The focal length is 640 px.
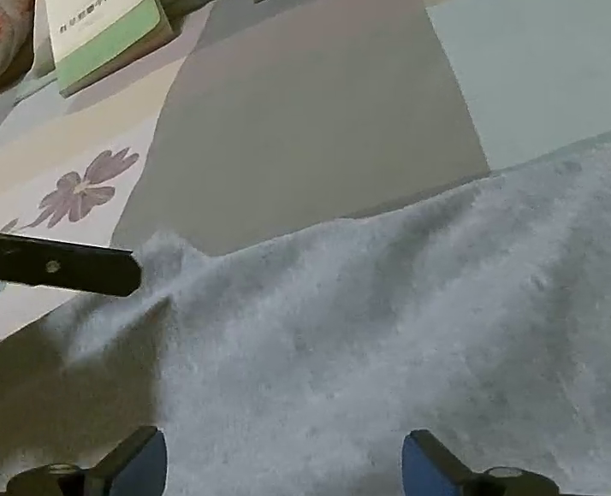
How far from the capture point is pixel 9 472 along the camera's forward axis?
271 millimetres

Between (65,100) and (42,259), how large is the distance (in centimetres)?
56.2

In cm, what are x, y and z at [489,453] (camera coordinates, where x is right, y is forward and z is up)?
(5.6, 17.9, -6.1)

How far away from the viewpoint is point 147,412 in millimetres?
259

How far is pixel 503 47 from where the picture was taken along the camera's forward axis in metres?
0.378

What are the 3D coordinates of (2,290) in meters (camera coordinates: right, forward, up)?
(-0.227, 0.439, -0.029)

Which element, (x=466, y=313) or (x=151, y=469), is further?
(x=466, y=313)

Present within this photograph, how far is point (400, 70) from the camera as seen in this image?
409mm

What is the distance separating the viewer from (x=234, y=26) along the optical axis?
0.646 meters

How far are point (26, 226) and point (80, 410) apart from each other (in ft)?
0.911

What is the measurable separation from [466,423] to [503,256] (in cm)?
6.6

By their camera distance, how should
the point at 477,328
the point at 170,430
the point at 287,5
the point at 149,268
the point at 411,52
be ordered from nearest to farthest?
the point at 477,328 < the point at 170,430 < the point at 149,268 < the point at 411,52 < the point at 287,5

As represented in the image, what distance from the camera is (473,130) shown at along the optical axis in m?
0.323

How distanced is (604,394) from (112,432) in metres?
0.198

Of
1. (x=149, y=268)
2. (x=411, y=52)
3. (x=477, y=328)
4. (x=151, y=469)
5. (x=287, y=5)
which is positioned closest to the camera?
(x=151, y=469)

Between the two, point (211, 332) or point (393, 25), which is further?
point (393, 25)

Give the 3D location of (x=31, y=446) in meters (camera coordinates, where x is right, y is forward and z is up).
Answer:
(-0.133, 0.277, -0.095)

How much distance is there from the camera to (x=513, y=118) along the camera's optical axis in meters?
0.317

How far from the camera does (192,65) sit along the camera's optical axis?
1.981 ft

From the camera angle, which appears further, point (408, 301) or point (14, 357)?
point (14, 357)

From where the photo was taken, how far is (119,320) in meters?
0.313

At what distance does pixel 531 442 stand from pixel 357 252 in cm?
11.5

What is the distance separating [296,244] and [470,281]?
89 millimetres
